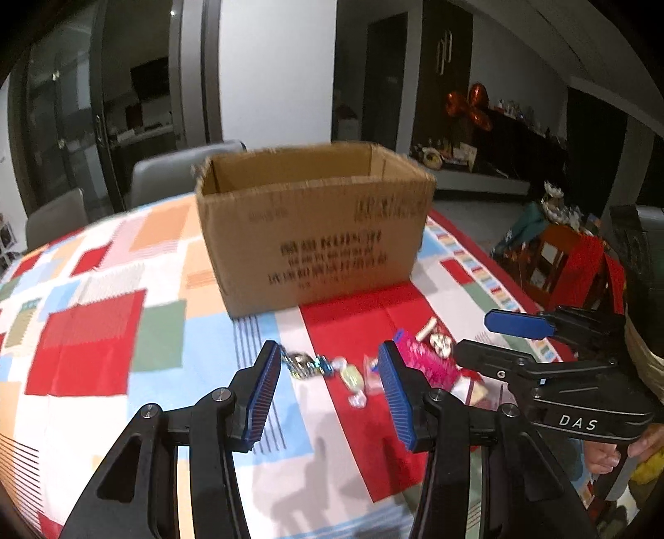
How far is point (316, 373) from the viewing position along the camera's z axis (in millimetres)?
234

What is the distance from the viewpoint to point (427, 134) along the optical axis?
83.62 inches

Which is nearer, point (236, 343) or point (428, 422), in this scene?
point (428, 422)

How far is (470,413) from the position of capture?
2.70 inches

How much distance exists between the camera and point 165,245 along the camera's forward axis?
0.391 metres

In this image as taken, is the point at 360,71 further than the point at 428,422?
Yes

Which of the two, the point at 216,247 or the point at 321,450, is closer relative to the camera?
the point at 321,450

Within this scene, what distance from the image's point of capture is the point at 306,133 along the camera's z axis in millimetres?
1218

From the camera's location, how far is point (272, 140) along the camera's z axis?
1188mm

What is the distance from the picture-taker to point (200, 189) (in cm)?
18.7

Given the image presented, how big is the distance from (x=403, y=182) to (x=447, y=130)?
2.660 metres

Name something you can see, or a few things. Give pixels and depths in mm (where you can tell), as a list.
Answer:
- silver-blue candy [305,365]: 226 mm
- pale candy [350,375]: 223 mm
- patchwork tablecloth [95,315]
- open cardboard box [311,232]: 228 mm

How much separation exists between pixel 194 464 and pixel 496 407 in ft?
0.850

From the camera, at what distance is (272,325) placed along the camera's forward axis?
27.6cm

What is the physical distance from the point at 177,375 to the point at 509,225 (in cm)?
292.4

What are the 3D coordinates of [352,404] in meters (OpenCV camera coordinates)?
(0.021, 0.110, 0.210)

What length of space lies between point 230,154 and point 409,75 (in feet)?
8.579

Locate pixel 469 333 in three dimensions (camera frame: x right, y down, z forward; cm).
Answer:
(17.0, 6.3, 27.1)
